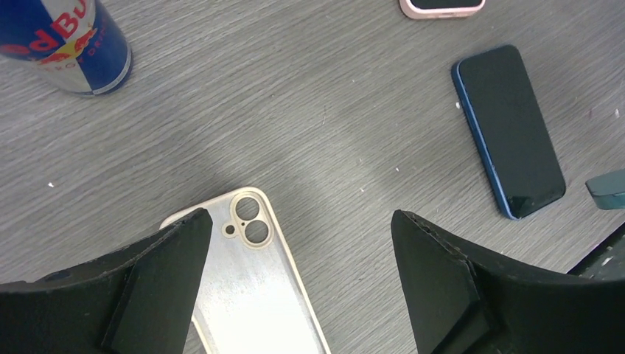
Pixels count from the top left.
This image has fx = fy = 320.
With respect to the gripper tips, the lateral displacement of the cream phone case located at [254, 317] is 4 centimeters left.
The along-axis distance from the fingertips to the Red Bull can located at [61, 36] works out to 5 centimeters.
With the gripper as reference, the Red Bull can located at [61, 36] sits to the left.
